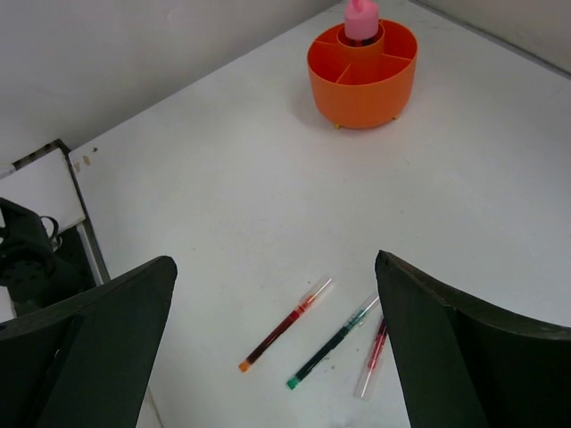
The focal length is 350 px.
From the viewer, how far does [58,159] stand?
61.7cm

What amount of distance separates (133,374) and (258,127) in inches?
19.74

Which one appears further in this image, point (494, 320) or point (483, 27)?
point (483, 27)

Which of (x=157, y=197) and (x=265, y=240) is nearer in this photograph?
(x=265, y=240)

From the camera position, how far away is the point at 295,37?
0.681m

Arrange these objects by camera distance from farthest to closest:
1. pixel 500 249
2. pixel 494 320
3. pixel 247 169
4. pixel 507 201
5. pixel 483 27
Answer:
pixel 483 27, pixel 247 169, pixel 507 201, pixel 500 249, pixel 494 320

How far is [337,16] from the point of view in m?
0.693

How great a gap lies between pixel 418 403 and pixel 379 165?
416 millimetres

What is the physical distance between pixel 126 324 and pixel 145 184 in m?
0.488

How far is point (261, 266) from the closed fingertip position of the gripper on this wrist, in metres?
0.297

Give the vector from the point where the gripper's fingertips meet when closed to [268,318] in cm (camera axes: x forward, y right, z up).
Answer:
(25.6, -1.6, -9.9)

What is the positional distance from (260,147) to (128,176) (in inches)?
8.78

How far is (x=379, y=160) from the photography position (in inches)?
19.37

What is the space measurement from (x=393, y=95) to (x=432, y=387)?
1.445 ft

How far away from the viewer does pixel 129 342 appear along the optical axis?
10.7 cm

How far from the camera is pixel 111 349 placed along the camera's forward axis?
0.096m

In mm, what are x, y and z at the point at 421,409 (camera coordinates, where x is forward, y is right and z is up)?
(101, 39, -56)

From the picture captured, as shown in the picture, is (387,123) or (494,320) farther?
(387,123)

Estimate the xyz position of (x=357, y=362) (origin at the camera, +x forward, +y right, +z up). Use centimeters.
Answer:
(36.5, 7.3, -15.2)

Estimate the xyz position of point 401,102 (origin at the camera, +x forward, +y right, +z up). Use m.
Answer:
(0.491, 0.160, 0.159)

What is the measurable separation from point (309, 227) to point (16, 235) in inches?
12.63

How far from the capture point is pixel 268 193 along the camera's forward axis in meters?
0.499

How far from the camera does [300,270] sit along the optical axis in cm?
42.9

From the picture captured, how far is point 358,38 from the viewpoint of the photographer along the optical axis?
445 mm

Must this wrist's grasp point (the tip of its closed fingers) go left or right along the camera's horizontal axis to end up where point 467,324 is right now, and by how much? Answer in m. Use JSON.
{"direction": "right", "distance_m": 0.044}

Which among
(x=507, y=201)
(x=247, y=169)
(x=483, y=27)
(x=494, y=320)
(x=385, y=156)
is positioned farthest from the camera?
(x=483, y=27)

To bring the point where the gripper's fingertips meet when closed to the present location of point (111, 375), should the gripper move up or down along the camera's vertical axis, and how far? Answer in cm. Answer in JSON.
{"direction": "down", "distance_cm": 2.5}
